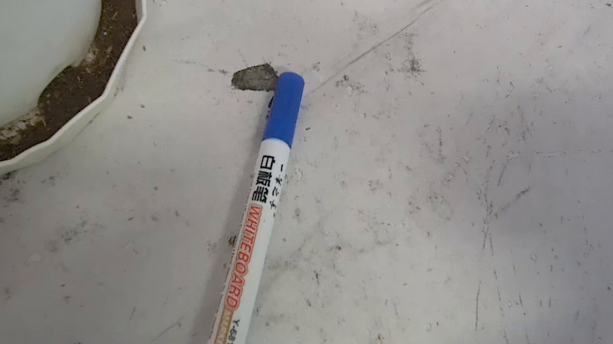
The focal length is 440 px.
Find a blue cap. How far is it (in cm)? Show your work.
Pixel: (287, 101)
Opposite edges: (277, 138), (294, 73)
Size in pixels = sqrt((294 - 277)^2 + (138 - 73)^2) = 67 px
Physical size: about 3.2 cm
Distance from the camera = focal length * physical size / size in pixels = 440 * 3.2 / 67 = 21.0 cm
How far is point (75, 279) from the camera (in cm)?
16.9
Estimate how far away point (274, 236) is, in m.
0.20
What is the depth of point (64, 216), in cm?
17.5
